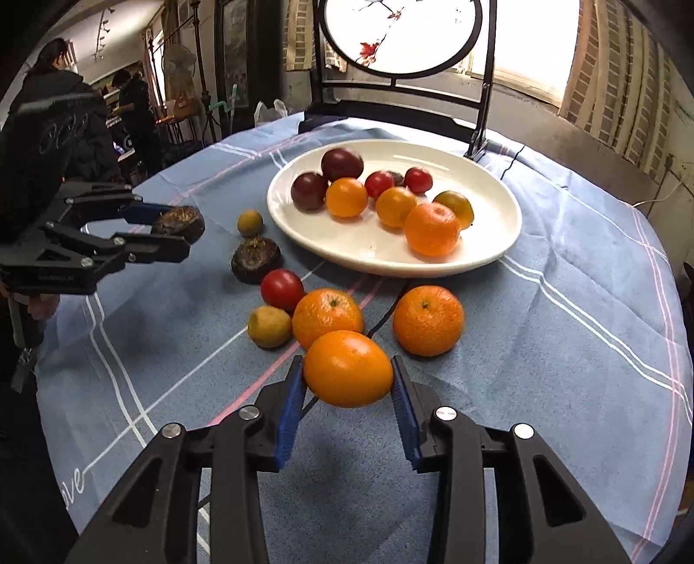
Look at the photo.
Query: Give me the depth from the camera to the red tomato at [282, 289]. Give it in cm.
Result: around 17.4 cm
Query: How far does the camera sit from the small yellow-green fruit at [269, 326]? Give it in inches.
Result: around 6.2 in
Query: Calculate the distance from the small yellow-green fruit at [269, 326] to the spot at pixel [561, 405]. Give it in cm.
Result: around 20.5 cm
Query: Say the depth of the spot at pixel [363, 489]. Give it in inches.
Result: around 4.4 in
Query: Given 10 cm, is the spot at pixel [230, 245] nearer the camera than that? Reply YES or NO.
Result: NO
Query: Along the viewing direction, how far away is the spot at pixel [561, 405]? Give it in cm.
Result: around 12.9 cm
